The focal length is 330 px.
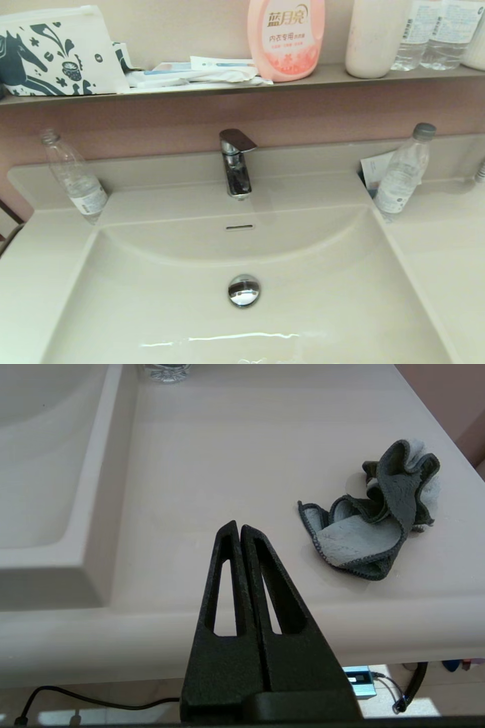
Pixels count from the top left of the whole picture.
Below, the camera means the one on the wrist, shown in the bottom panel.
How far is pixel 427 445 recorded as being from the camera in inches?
15.59

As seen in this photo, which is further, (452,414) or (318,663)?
(452,414)

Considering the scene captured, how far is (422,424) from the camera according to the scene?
0.421m

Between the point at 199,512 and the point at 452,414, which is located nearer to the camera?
the point at 199,512

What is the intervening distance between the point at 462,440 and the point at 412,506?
0.653 m

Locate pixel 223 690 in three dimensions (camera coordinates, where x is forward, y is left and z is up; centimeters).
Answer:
(6.8, 0.4, -3.0)

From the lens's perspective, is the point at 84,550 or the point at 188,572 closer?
the point at 84,550

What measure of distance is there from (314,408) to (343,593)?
26.0 cm

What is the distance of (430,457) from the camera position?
11.20 inches

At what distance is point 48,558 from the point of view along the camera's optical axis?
0.191m

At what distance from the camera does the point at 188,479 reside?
329 mm

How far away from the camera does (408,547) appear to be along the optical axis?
30.8cm

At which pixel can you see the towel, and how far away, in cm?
[373,516], 27.8 cm

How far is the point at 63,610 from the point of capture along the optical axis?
22.5cm

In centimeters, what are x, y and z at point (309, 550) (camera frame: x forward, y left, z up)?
(29.5, -5.9, -0.4)

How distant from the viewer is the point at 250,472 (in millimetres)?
345

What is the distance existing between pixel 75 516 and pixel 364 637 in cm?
23.0

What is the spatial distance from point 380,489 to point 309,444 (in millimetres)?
138
